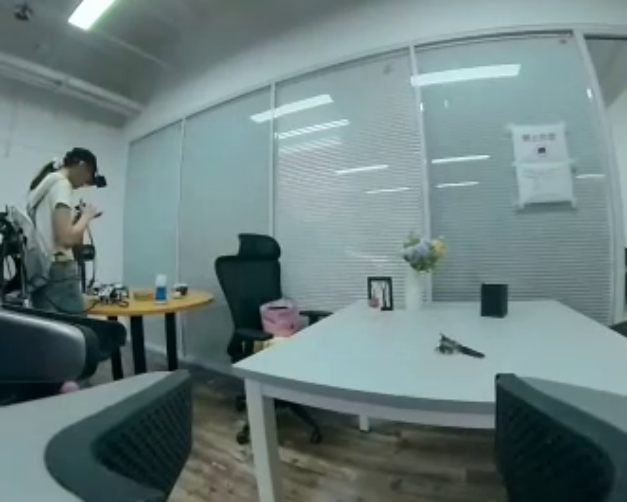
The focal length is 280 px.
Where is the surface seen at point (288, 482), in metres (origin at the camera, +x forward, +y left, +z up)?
(1.063, 0.119, -1.004)

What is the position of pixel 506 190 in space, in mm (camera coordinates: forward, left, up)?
(1355, -1054, 328)

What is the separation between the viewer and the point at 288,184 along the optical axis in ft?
6.48

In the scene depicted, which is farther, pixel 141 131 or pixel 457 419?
pixel 141 131

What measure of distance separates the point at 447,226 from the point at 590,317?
0.96 meters

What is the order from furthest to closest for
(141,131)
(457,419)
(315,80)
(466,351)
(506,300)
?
(141,131), (315,80), (506,300), (466,351), (457,419)

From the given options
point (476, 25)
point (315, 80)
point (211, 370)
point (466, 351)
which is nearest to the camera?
point (466, 351)

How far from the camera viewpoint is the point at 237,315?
1.61 meters

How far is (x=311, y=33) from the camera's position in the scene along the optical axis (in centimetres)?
189.4

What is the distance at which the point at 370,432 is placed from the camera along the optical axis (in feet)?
4.60

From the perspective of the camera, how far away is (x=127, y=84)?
2.90m

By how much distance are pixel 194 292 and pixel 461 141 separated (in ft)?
6.50

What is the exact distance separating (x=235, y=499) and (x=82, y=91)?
350.1cm

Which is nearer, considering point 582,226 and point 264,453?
point 264,453

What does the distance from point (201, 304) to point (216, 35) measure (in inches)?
100.27

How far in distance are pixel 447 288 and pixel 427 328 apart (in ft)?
2.38

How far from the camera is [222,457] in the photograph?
1231 millimetres

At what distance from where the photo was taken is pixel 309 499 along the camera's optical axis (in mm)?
960

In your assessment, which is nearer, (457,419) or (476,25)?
(457,419)

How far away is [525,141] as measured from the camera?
1.29 meters

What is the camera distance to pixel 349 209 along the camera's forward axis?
1774 mm

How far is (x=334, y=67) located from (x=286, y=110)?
18.43 inches

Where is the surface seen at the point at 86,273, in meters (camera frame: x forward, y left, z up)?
(2.571, 2.353, -0.250)
